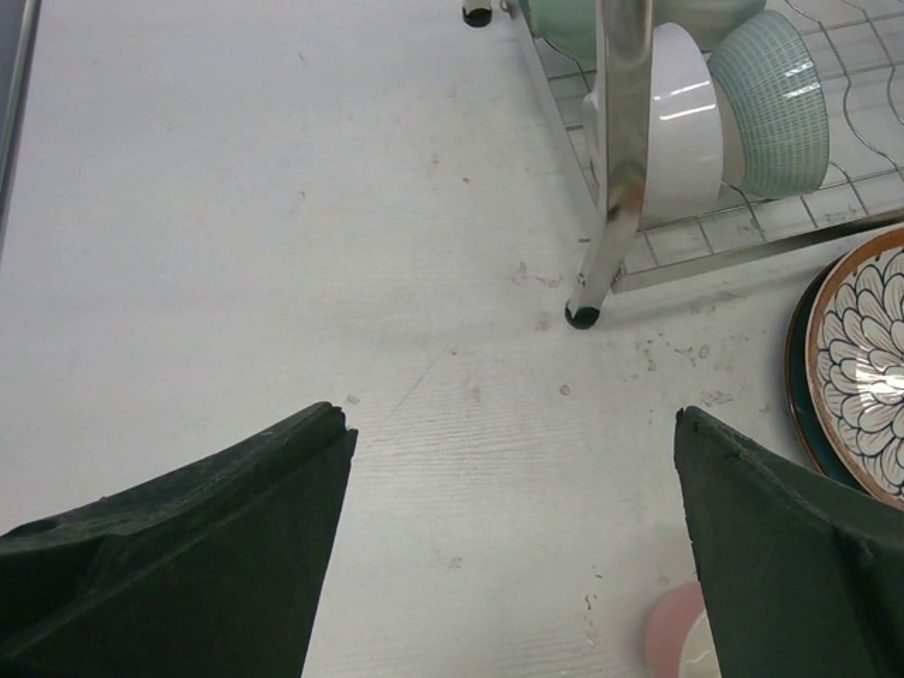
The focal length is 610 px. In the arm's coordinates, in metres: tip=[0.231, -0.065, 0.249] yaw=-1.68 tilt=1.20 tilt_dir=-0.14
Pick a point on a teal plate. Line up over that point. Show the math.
Teal plate: pixel (808, 431)
Going straight down, the gripper lands at: (488, 493)
Offset right in the picture ≈ 0.191 m
Offset up in the picture ≈ 0.037 m
Picture right, in the arm's axes = (cos(yaw), sin(yaw)) = (cos(-1.68), sin(-1.68)) = (-0.109, -0.994)
Picture up, in the arm's axes = (-sin(yaw), cos(yaw)) = (0.994, -0.109)
Move = offset right * picture right + offset up * picture up = 0.191 * (-0.109, -0.994) + 0.037 * (0.994, -0.109) = (0.016, -0.194) m
Target = tip + move = (0.231, -0.065) + (0.016, -0.194) = (0.247, -0.259) m
Length of the move = sqrt(0.016^2 + (-0.194)^2) = 0.195 m
Lined up before the move (within 0.02 m)? 0.195 >= 0.02, so no
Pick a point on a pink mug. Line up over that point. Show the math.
Pink mug: pixel (680, 649)
Going straight down, the gripper lands at: (488, 493)
Offset right in the picture ≈ 0.105 m
Offset up in the picture ≈ -0.083 m
Picture right, in the arm's axes = (cos(yaw), sin(yaw)) = (cos(-1.68), sin(-1.68)) = (-0.109, -0.994)
Picture up, in the arm's axes = (-sin(yaw), cos(yaw)) = (0.994, -0.109)
Move = offset right * picture right + offset up * picture up = 0.105 * (-0.109, -0.994) + (-0.083) * (0.994, -0.109) = (-0.094, -0.095) m
Target = tip + move = (0.231, -0.065) + (-0.094, -0.095) = (0.137, -0.160) m
Length of the move = sqrt((-0.094)^2 + (-0.095)^2) = 0.134 m
Lined up before the move (within 0.02 m)? 0.134 >= 0.02, so no
